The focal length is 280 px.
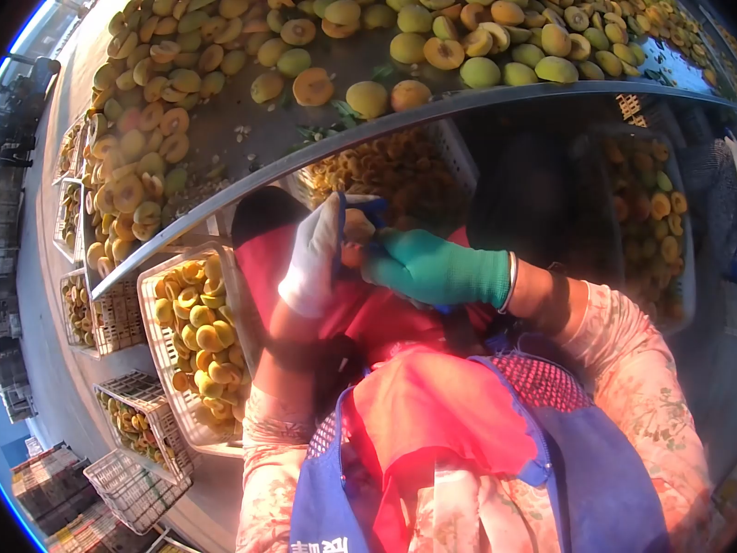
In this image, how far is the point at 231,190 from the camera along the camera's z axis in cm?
34.3

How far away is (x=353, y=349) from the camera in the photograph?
32.8cm

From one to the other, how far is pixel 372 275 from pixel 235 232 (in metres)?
0.265

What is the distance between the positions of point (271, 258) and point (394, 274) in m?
0.197

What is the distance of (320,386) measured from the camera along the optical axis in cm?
30.7

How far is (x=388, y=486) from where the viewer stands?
139mm

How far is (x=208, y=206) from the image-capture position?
0.351m

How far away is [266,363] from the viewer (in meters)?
0.307

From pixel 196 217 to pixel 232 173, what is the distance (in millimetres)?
92

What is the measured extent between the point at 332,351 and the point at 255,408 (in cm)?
12.2

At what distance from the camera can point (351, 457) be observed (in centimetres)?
19.0

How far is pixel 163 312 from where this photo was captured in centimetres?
57.5

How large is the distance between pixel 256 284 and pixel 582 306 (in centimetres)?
41.3

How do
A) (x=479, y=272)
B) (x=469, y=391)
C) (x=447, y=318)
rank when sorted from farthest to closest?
(x=447, y=318) → (x=479, y=272) → (x=469, y=391)

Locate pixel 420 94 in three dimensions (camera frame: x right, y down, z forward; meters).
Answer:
(0.067, -0.242, 0.315)

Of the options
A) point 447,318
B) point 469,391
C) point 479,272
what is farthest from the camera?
point 447,318

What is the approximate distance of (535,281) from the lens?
231 millimetres

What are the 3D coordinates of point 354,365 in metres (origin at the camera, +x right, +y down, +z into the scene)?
(-0.017, 0.105, 0.323)

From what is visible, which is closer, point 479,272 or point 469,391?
point 469,391

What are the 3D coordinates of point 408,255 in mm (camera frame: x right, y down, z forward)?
(37, -19, 259)

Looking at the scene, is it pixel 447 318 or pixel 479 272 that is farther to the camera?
pixel 447 318

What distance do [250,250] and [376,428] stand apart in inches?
11.74
